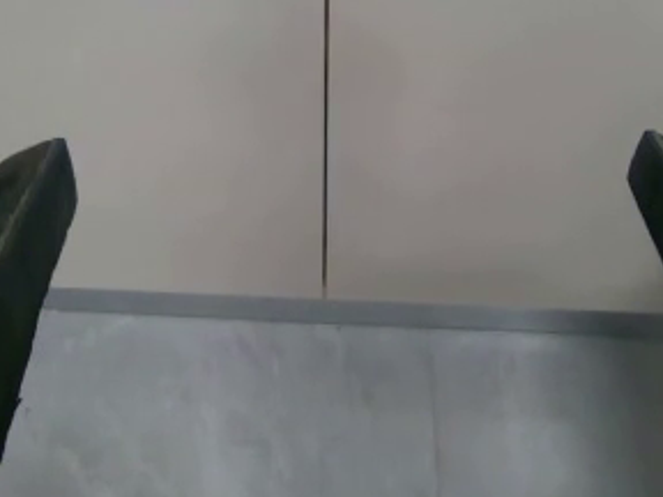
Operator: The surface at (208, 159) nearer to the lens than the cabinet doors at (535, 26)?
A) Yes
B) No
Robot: B) No
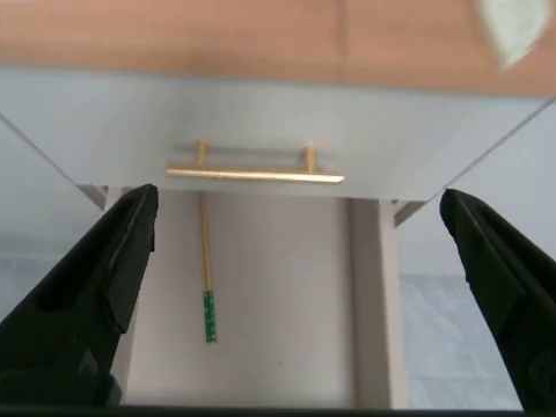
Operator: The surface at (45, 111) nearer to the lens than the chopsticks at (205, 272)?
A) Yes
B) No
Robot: A) Yes
